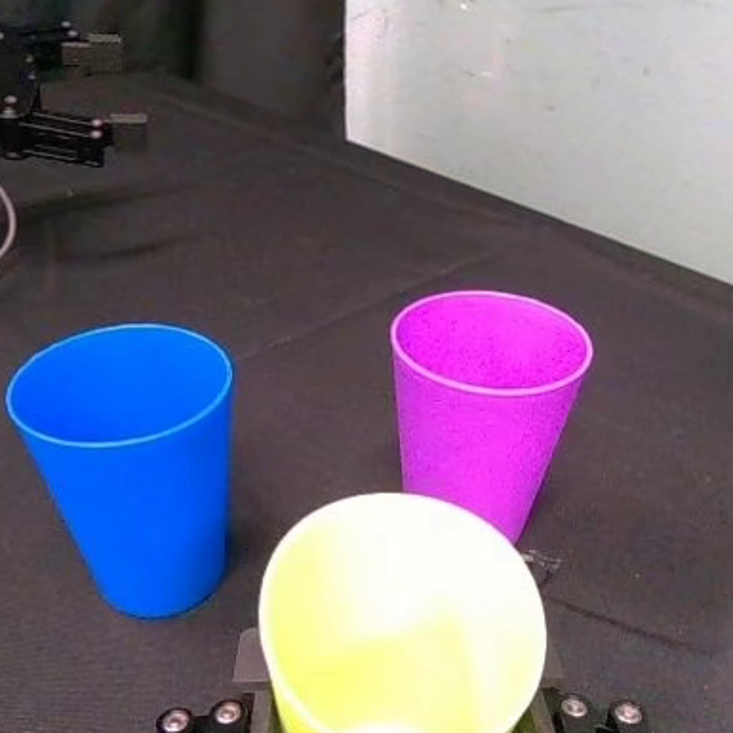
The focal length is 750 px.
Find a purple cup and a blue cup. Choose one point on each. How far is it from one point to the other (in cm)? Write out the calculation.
Purple cup: pixel (488, 404), depth ~ 21.5 cm
Blue cup: pixel (126, 461), depth ~ 19.5 cm
Difference in the image plane ~ 9.9 cm
Depth difference = 21.5 - 19.5 = 2.0 cm
Straight-line distance = sqrt(difference in the image plane**2 + depth difference**2) = sqrt(9.9**2 + 2.0**2) = 10.1 cm
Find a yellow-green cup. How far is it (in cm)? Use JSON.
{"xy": [395, 633], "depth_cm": 18.7}
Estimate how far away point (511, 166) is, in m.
0.86
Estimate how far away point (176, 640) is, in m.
0.24
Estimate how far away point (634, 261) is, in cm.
47.2
